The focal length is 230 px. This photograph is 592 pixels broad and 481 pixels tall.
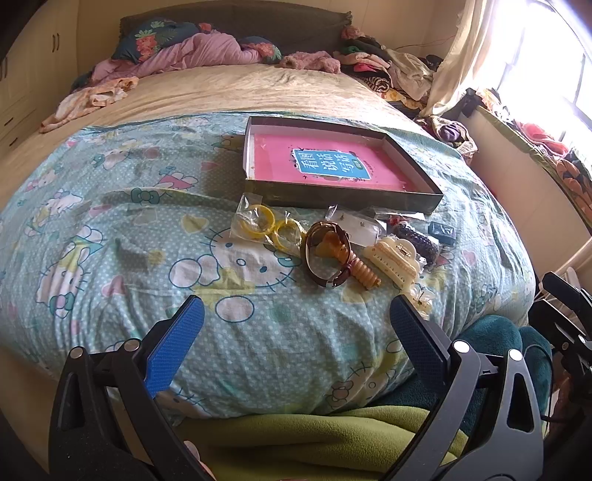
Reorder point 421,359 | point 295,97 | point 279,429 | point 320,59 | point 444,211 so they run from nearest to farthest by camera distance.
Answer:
point 421,359, point 279,429, point 444,211, point 295,97, point 320,59

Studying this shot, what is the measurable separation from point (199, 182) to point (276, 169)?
0.371ft

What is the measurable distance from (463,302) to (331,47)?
7.265 feet

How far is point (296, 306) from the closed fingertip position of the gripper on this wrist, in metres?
0.080

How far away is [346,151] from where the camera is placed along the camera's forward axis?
41.7cm

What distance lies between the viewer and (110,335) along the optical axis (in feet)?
0.484

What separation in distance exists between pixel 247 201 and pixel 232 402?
0.684ft

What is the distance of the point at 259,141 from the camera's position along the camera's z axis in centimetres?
38.8

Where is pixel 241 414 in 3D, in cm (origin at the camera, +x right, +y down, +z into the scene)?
(-5.6, 18.3, 17.5)

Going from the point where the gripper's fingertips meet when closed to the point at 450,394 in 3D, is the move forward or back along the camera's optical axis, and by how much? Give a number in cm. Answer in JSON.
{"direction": "back", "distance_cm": 8.9}

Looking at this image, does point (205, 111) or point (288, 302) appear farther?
point (205, 111)

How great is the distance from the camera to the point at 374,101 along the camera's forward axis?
86.3 cm

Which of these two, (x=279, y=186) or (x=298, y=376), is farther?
(x=279, y=186)

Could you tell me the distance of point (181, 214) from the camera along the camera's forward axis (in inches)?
9.54

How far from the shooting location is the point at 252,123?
395 millimetres

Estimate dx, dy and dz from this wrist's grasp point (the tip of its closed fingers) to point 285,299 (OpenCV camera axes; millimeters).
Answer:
(-9, 24, 77)

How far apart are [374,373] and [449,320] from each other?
12.4cm

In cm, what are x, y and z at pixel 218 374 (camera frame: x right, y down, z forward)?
(-6.7, 12.2, 16.5)

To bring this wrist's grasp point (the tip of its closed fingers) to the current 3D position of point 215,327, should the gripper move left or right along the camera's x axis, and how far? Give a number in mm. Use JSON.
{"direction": "left", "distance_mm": 70}

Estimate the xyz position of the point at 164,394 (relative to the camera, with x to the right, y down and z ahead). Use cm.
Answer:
(-12.4, 15.0, 15.0)

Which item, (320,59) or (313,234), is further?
(320,59)

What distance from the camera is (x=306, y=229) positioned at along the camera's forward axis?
0.265 metres

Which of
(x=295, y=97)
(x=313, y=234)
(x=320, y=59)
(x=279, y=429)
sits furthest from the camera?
(x=320, y=59)

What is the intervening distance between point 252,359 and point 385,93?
1880mm

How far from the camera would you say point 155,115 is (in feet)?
1.481

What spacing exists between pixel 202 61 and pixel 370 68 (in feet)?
3.932

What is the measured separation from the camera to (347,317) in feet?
0.668
